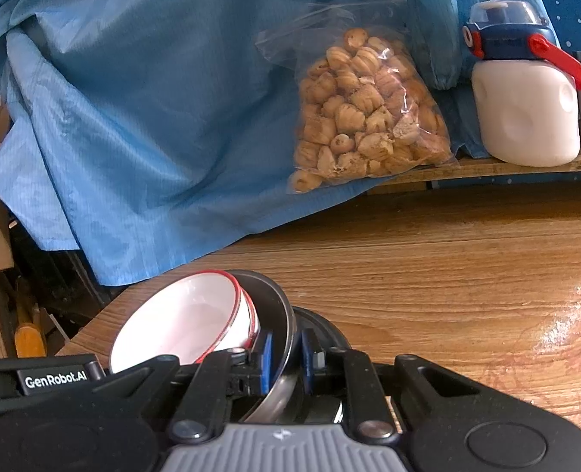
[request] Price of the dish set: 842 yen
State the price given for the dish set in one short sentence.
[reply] The dish set is priced at 842 yen.
[request] The surface at (222, 135): less than 30 cm from camera? (Y/N)
[reply] N
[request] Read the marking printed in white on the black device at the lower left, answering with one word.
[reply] RealSense
[request] Who is nearer to the camera, the surface at (194, 163) or the white bowl at (189, 322)?
[reply] white bowl at (189, 322)
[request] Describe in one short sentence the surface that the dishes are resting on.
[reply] The dishes are on a brown wooden tabletop.
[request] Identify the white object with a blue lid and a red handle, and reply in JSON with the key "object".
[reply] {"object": "bottle"}
